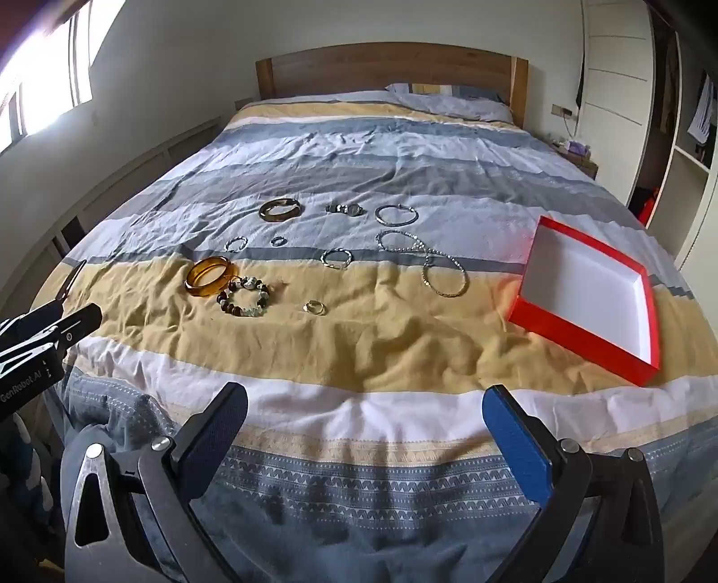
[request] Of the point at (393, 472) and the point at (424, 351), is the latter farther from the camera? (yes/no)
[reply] Yes
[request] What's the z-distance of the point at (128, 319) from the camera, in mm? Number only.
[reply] 293
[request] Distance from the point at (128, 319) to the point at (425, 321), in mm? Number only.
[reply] 404
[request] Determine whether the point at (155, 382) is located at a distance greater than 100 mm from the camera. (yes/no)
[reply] Yes
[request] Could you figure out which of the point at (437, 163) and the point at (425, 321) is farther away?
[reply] point at (437, 163)
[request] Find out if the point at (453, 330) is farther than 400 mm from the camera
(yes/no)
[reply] No
